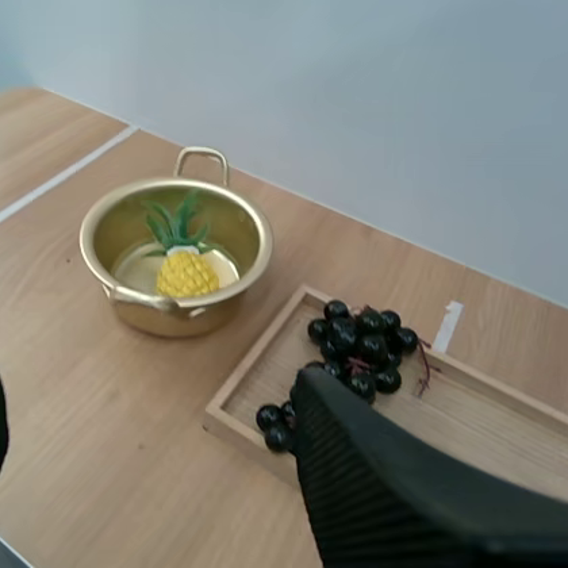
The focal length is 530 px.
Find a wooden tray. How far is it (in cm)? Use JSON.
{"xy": [468, 415], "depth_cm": 41.1}
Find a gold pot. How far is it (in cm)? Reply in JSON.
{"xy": [116, 240], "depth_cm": 50.2}
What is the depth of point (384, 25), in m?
0.456
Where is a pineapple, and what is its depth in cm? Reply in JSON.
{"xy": [185, 276], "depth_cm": 43.6}
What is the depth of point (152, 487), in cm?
36.7
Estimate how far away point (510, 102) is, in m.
0.435
